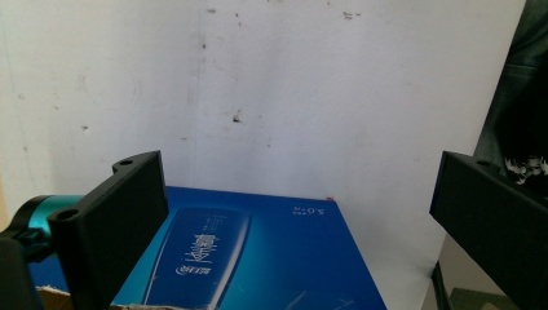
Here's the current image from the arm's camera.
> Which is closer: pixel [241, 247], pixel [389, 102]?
Pixel [241, 247].
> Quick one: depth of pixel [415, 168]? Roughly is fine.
31 centimetres.
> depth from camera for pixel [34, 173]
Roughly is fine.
30 centimetres.
